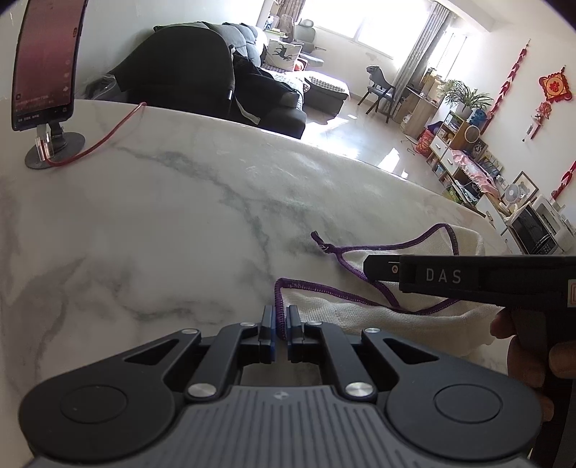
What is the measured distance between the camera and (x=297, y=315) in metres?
0.123

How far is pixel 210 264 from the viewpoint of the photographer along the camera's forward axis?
189 mm

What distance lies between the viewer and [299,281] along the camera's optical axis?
0.199 metres

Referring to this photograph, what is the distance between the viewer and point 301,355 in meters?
0.097

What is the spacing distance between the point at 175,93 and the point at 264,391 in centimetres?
102.0

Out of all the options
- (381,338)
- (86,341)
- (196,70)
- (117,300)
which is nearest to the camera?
(381,338)

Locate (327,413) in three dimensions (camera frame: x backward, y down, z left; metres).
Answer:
(-0.051, 0.037, -0.011)

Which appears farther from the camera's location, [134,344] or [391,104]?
[391,104]

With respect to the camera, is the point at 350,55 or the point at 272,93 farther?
the point at 350,55

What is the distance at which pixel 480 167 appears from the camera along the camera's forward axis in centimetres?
222.4

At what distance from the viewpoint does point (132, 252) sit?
0.174m

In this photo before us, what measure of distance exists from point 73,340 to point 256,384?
0.117m

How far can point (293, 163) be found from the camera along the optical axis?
31.9 cm

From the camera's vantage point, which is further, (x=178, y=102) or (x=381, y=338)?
(x=178, y=102)

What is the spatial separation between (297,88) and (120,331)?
2509 mm

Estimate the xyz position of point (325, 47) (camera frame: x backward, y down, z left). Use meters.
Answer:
(-3.603, -3.452, -0.772)

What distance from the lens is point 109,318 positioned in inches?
5.42

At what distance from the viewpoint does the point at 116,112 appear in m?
0.299

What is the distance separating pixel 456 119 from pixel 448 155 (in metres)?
0.540

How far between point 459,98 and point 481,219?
3330 mm

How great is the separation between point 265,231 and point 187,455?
0.647 ft

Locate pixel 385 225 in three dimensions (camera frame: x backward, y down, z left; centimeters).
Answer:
(-29.2, -2.6, -12.1)

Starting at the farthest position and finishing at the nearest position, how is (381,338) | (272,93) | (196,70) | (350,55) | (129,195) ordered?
1. (350,55)
2. (272,93)
3. (196,70)
4. (129,195)
5. (381,338)
